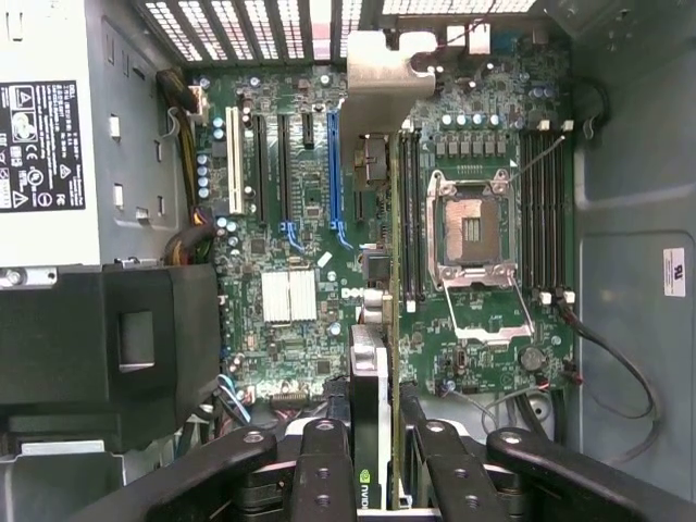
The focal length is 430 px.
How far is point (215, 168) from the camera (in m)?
0.36
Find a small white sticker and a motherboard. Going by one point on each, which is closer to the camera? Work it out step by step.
Small white sticker: at (672, 256), depth ~ 26.8 cm
Motherboard: at (300, 249), depth ~ 36.0 cm
Comparison: 26.8 < 36.0
Closer: small white sticker
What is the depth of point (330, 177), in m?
0.35
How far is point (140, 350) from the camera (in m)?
0.23
